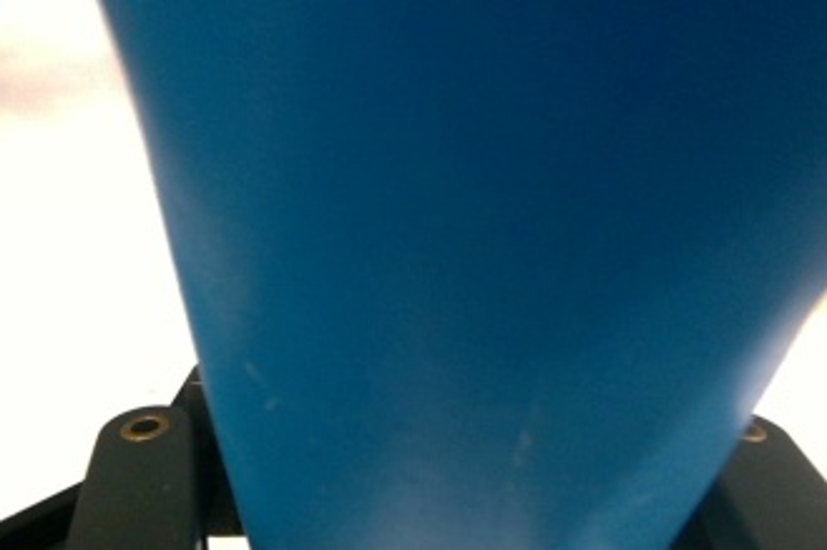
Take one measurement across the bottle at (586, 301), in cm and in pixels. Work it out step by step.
True size ≈ 5.7 cm
Endpoints: (184, 301), (813, 301)
Apparent size = 813 - 184 = 629 px
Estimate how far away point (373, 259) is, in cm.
4.2
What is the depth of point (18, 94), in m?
0.388
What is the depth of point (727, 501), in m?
0.064
